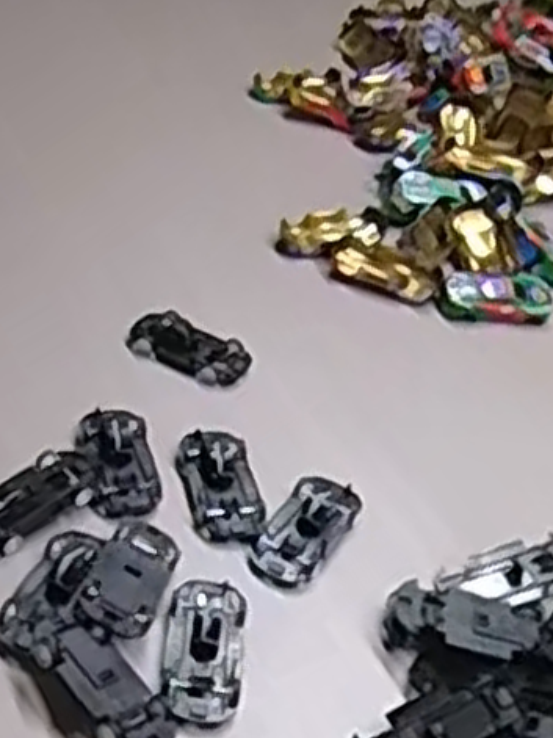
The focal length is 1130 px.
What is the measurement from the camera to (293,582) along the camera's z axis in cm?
48.4

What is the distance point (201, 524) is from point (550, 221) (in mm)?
370

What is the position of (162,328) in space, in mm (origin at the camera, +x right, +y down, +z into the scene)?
(-61, -21, 593)

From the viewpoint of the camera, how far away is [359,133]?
0.816m

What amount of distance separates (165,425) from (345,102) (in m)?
0.366

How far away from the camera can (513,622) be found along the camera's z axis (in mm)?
463

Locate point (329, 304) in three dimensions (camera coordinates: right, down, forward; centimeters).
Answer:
(3.0, -3.7, 66.4)

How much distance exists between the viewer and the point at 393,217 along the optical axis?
27.96 inches

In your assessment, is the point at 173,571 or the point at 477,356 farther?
the point at 477,356

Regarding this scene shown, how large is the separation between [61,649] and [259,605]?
0.308 ft

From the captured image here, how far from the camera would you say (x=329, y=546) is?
499 millimetres

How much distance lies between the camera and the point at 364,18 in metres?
0.937

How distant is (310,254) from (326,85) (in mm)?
218

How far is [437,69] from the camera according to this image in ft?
2.795

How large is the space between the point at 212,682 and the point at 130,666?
1.25 inches

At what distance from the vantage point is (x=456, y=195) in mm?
728

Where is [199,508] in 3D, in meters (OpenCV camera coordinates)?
(-0.035, 0.062, 0.501)

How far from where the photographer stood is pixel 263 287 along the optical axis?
67.5 centimetres

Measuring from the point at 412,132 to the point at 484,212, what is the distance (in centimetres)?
9.5
